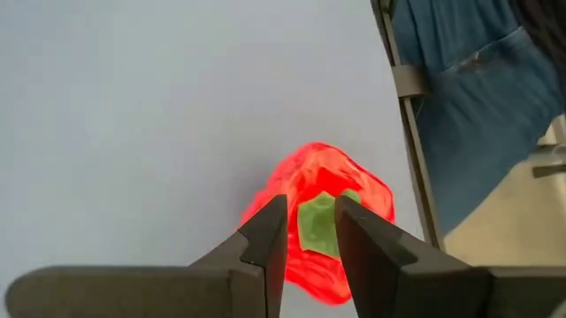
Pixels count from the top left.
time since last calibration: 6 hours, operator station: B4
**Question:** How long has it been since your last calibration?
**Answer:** It has been 6 hours since my last calibration.

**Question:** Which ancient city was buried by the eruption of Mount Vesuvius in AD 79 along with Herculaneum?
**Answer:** The city of Pompeii was buried in that eruption.

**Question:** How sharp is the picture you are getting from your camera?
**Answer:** Soft and slightly blurry

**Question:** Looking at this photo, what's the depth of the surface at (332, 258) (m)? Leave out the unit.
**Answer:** 0.122

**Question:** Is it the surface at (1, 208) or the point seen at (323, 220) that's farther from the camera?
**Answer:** surface at (1, 208)

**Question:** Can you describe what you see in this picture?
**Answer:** My dark gripper is over a plain grey surface with a bright red, irregularly shaped item that has something green in it, and some blue denim is visible beyond the edge.

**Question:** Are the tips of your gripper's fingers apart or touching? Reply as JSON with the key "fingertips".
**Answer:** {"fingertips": "apart"}

